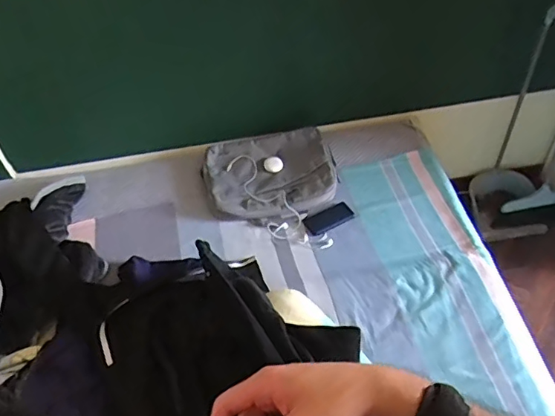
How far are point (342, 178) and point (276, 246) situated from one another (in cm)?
37.0

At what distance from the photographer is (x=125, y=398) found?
1.055 metres

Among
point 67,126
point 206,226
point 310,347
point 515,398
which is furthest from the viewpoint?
point 67,126

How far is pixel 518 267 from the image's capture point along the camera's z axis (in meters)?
2.131

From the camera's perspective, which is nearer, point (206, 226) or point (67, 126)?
point (206, 226)

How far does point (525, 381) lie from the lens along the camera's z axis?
120.5cm

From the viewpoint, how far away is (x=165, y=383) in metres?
1.046

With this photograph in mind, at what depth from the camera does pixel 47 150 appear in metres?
2.120

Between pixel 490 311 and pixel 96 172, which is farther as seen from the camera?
pixel 96 172

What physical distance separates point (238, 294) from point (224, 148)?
3.055 ft

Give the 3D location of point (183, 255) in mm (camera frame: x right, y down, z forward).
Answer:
(-290, 146, 1639)

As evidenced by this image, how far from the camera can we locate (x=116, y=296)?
1363mm

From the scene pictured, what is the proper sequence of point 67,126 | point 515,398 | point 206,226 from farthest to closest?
point 67,126 > point 206,226 > point 515,398

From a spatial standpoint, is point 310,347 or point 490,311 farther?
point 490,311

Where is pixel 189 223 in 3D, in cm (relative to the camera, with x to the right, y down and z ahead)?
(-28.4, 4.9, 171.1)

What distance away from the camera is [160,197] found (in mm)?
1781

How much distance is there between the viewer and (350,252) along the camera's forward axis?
154.0cm

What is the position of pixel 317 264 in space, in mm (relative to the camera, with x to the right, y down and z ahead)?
(116, 164, 1526)

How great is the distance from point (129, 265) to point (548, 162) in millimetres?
1866

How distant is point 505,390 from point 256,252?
0.755 metres

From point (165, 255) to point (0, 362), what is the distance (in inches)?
21.16

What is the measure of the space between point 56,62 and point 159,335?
1284 millimetres

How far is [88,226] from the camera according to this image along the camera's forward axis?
169.9 centimetres
